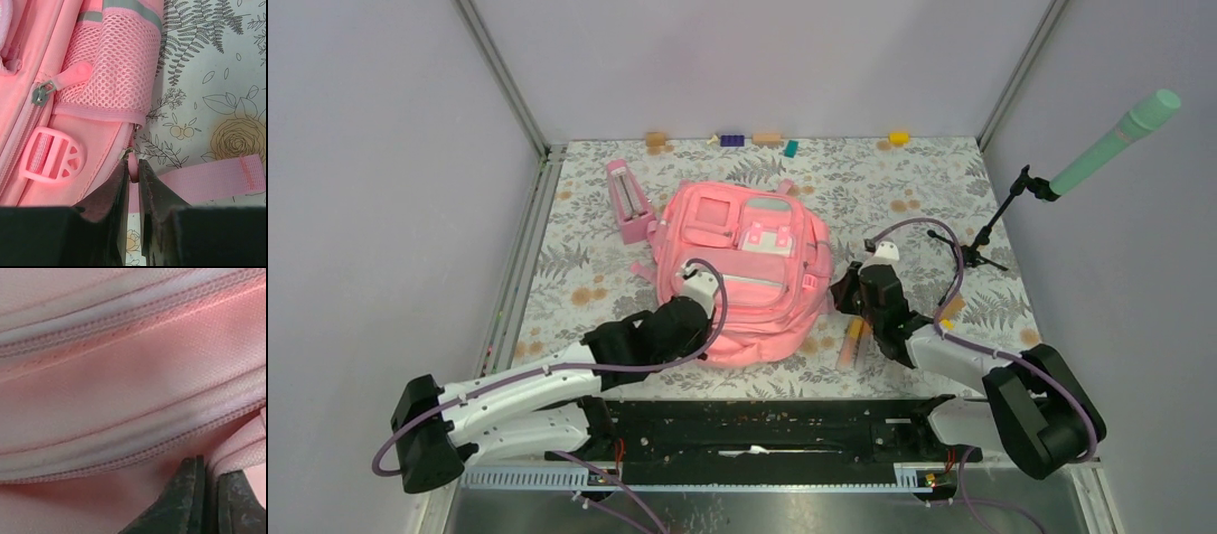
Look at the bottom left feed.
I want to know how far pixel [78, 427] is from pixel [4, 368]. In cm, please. It's about 2.5cm.
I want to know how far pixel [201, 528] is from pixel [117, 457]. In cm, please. It's about 4.2cm.
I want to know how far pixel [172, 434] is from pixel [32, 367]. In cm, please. It's about 4.0cm.
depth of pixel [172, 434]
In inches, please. Maybe 5.2in.
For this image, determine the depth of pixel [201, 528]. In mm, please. About 99mm from the camera.
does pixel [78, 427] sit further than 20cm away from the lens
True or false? false
